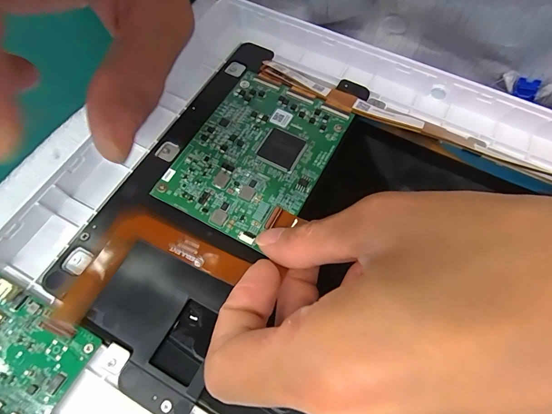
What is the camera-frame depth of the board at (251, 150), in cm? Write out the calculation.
Opposite edges: (287, 87), (208, 225)
Real size across the line of sight: about 8.4 cm
Size in pixels = sqrt((287 - 208)^2 + (225 - 87)^2) = 159 px
Focal length: about 350 px
Distance = focal length * real size / size in pixels = 350 * 8.4 / 159 = 18.5 cm
